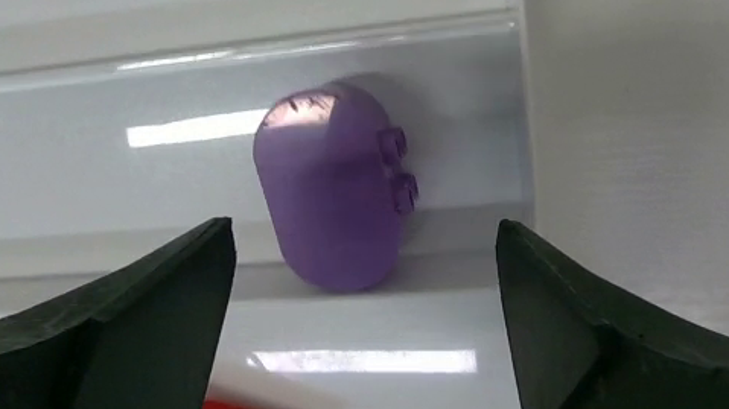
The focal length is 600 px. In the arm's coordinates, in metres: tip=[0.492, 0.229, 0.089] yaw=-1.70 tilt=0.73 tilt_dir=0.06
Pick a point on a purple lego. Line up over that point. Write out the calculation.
Purple lego: pixel (340, 193)
Where the gripper would land: (383, 208)
Error right in the picture ≈ -0.014 m
Error up in the picture ≈ 0.004 m
Picture right, in the arm's axes = (cos(yaw), sin(yaw)) = (cos(-1.70), sin(-1.70)) = (-0.129, -0.992)
Picture up, in the arm's axes = (-sin(yaw), cos(yaw)) = (0.992, -0.129)
Move = error right * picture right + error up * picture up = -0.014 * (-0.129, -0.992) + 0.004 * (0.992, -0.129) = (0.006, 0.013) m
New position = tip + move = (0.492, 0.229) + (0.006, 0.013) = (0.498, 0.242) m
Distance to move = sqrt(0.006^2 + 0.013^2) = 0.014 m
Lined up before moving (within 0.02 m)? 0.014 < 0.02, so yes
